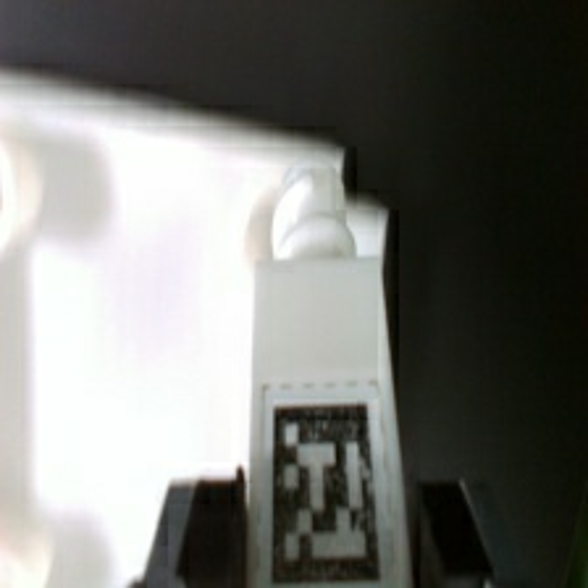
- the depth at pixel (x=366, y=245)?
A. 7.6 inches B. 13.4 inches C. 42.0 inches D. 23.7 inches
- A
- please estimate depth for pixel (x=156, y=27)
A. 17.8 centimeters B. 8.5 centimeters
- A
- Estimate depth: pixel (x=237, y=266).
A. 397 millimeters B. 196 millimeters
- B
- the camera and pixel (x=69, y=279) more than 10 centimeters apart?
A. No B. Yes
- B
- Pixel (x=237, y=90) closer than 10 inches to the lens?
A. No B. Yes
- B
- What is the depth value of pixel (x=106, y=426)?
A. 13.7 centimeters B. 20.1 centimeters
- B
